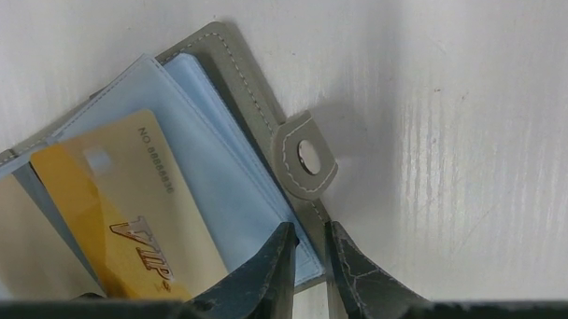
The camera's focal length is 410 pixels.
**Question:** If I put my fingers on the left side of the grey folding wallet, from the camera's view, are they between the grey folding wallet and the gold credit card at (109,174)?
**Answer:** yes

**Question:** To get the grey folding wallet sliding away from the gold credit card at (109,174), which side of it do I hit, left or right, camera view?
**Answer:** left

